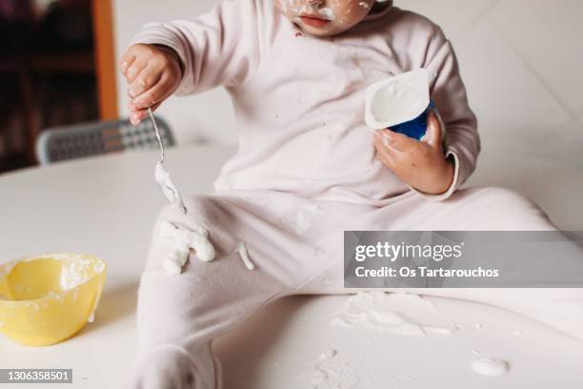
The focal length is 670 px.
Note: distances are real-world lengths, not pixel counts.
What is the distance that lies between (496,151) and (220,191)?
1.98ft

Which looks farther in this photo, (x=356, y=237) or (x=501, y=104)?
(x=501, y=104)

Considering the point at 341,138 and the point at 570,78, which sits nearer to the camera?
the point at 341,138

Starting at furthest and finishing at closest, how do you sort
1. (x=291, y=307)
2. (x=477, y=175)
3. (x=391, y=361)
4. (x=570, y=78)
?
(x=570, y=78) → (x=477, y=175) → (x=291, y=307) → (x=391, y=361)

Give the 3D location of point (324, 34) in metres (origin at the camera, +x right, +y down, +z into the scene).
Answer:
(0.03, -0.16, 0.67)

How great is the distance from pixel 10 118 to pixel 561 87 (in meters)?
1.55

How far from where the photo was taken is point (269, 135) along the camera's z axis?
702mm

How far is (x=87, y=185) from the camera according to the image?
1022 millimetres

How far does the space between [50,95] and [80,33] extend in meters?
0.22

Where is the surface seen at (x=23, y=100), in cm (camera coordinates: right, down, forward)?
(-79, -27, 197)

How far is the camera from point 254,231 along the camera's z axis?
63 cm

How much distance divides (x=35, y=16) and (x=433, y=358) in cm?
179

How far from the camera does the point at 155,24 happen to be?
0.66m

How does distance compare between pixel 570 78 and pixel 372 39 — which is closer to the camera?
pixel 372 39

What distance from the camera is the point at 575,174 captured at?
37.3 inches

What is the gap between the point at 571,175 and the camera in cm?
94

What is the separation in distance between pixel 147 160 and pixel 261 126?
19.2 inches

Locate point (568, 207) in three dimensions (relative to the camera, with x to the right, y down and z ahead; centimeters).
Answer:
(34, 2, 82)

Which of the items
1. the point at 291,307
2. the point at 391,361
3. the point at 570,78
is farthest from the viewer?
the point at 570,78

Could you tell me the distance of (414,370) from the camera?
518 mm

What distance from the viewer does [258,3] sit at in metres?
0.69

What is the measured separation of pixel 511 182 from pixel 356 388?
0.53 metres

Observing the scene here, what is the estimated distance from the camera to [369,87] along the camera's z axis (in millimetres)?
634
